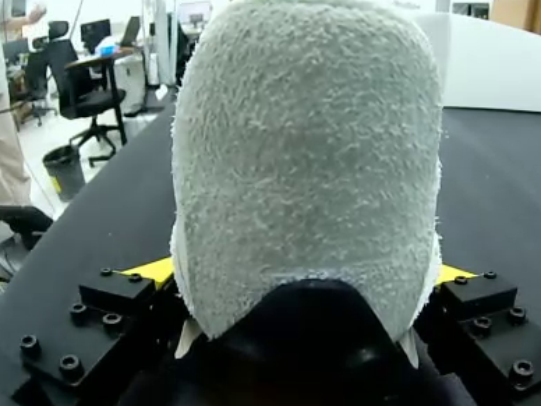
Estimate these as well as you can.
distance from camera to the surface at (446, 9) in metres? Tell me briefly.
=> The depth at the surface at (446, 9) is 3.405 metres.
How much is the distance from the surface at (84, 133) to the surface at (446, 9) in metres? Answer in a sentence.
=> The straight-line distance between the surface at (84, 133) and the surface at (446, 9) is 5.296 metres.
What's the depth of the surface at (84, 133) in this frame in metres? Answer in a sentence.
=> Seen from the camera, the surface at (84, 133) lies at a depth of 2.049 metres.
